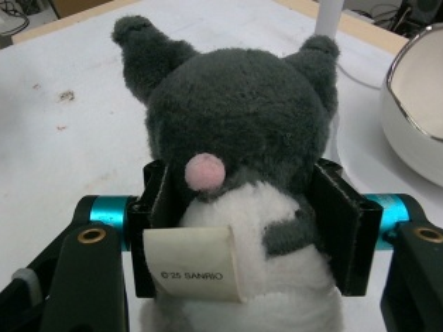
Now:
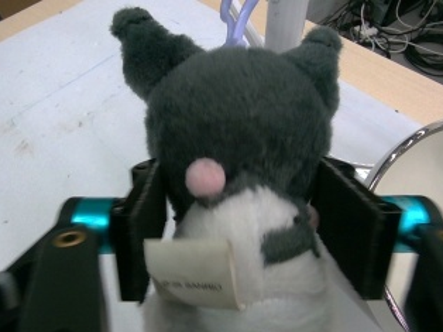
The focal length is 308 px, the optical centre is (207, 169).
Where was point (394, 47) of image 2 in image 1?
hidden
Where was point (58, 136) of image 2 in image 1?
hidden
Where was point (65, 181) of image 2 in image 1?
hidden
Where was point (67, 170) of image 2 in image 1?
hidden
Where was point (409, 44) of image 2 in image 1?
hidden
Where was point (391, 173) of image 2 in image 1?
[408, 58]
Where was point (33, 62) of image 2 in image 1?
hidden
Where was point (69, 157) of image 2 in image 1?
hidden
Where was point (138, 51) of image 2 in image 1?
moved
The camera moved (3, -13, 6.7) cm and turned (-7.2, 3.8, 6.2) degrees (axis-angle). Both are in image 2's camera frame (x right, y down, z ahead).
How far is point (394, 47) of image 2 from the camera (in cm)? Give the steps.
Match in image 1: hidden, so can't triangulate
Depth: about 125.1 cm
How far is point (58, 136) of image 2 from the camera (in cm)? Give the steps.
Match in image 1: hidden, so can't triangulate
Depth: about 28.6 cm
